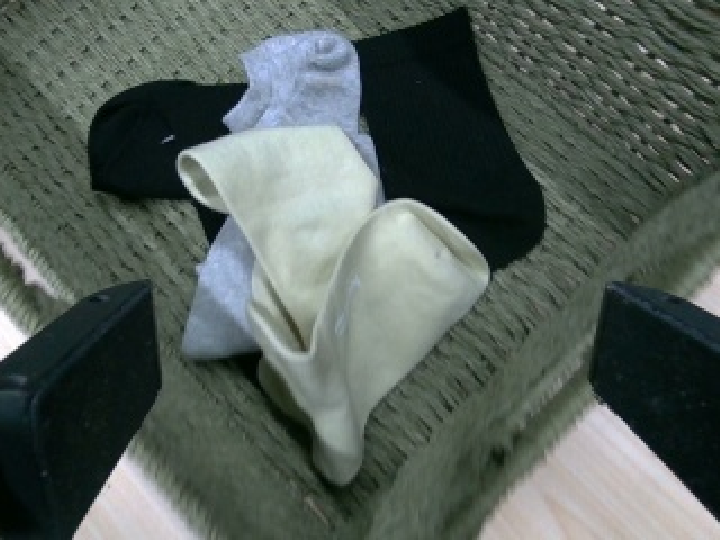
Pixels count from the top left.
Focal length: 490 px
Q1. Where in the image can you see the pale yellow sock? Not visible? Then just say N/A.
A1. (x=352, y=295)

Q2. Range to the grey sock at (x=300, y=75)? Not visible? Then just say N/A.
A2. 10.4 inches

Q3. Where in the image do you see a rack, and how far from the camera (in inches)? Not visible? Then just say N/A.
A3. N/A

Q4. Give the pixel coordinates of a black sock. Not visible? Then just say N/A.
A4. (x=453, y=147)

